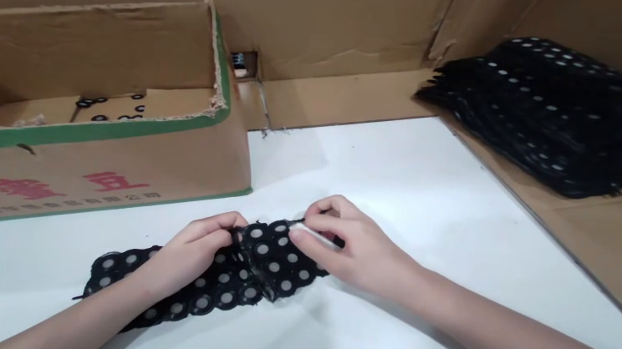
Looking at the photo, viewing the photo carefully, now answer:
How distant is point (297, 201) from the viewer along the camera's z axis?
1.032 ft

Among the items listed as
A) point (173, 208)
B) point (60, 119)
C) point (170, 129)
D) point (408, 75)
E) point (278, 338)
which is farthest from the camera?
point (408, 75)

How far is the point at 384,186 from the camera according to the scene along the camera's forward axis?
0.339m

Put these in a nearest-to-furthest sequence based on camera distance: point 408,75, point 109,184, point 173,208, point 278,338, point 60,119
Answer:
point 278,338
point 109,184
point 173,208
point 60,119
point 408,75

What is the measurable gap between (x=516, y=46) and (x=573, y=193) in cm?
25.8

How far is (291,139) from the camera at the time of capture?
1.303ft

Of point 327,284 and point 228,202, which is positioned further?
point 228,202

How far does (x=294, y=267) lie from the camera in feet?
0.808

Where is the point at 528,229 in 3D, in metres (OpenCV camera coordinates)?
(0.232, 0.079, 0.301)

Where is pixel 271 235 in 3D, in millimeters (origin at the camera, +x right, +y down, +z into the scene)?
(-38, 78, 248)

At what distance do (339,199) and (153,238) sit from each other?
0.214 meters

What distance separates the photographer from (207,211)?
30.3 centimetres

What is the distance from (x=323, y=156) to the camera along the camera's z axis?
0.376 meters

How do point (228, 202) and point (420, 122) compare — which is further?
point (420, 122)

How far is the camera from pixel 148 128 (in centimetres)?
17.9

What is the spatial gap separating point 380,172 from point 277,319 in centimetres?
24.7

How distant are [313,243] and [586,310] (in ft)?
0.840

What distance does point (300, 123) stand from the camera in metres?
0.419

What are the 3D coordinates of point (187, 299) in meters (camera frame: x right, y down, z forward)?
(-0.115, 0.154, 0.232)

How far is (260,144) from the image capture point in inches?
15.36

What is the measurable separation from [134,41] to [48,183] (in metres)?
0.296

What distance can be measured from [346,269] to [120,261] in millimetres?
232

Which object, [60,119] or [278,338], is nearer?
[278,338]
